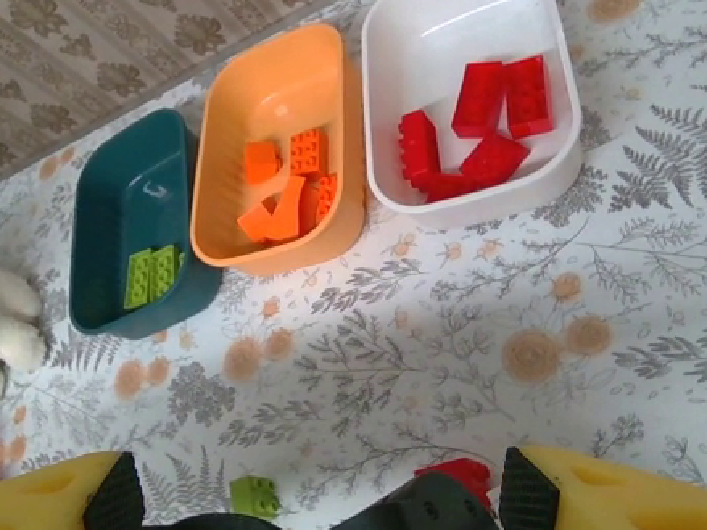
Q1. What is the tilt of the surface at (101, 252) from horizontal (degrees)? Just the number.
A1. 83

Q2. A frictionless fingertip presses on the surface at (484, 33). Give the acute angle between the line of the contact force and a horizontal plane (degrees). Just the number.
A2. 86

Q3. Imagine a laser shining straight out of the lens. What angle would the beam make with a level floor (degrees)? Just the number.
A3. 53

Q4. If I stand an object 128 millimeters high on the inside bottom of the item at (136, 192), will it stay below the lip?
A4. no

